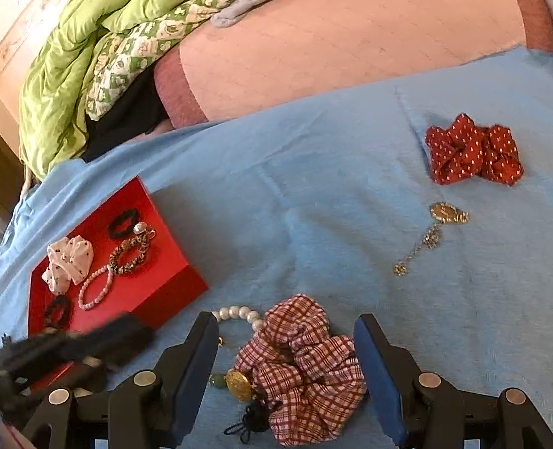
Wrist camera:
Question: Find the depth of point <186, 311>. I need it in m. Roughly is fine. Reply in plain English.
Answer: Seen from the camera, point <186, 311> lies at a depth of 0.26 metres.

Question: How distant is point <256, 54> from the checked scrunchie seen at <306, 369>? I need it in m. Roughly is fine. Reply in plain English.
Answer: Point <256, 54> lies at a distance from the checked scrunchie seen at <306, 369> of about 0.48 metres.

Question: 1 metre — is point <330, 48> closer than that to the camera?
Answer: Yes

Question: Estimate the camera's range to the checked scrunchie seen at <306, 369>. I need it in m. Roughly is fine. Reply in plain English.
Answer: The camera is separated from the checked scrunchie seen at <306, 369> by 0.16 metres.

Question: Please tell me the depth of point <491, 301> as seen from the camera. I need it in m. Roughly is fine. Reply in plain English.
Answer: Seen from the camera, point <491, 301> lies at a depth of 0.16 metres.

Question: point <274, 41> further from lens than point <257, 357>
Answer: Yes

